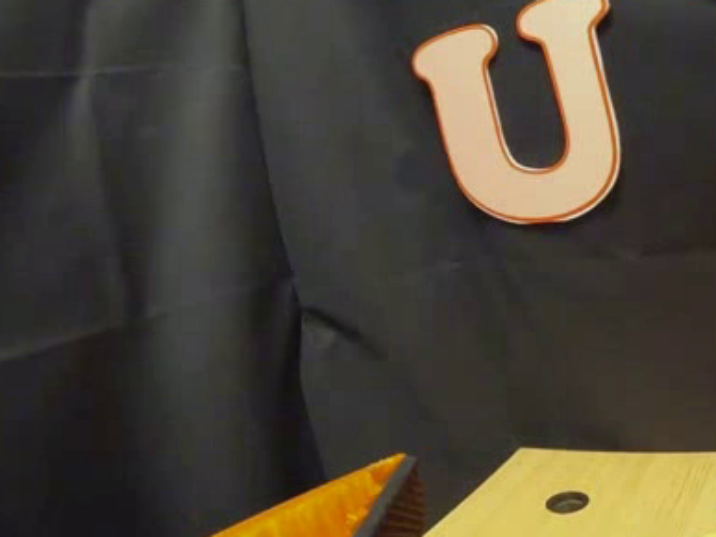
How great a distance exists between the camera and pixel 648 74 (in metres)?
0.572

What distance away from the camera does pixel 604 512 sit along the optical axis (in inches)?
24.28

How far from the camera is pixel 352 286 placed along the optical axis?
928 mm

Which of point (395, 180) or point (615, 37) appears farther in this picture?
point (395, 180)

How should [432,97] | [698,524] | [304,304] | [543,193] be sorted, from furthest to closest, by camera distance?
[304,304] > [432,97] > [543,193] > [698,524]

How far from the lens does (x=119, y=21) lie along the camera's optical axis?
852 millimetres

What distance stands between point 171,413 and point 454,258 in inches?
19.63

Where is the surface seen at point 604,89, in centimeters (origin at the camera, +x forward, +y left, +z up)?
(61.7, -27.9, 23.9)

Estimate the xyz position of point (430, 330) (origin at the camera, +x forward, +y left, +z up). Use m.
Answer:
(0.892, -0.106, -0.107)

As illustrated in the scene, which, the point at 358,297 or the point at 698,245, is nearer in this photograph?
the point at 698,245

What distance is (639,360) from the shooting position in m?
0.693

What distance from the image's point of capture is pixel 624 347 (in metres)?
0.702

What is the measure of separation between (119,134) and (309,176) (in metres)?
0.319

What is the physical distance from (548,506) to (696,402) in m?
0.247

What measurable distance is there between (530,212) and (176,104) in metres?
0.595

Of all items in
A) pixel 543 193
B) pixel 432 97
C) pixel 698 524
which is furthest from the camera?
pixel 432 97

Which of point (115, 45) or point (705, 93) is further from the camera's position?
point (115, 45)

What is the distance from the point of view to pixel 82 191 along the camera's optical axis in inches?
31.28

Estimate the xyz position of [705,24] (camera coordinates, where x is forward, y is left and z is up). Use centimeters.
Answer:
(50.5, -35.9, 30.2)

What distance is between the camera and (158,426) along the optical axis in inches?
31.53

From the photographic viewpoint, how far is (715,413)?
644 mm

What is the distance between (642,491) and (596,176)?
45.5 cm

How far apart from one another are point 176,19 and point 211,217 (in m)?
0.394
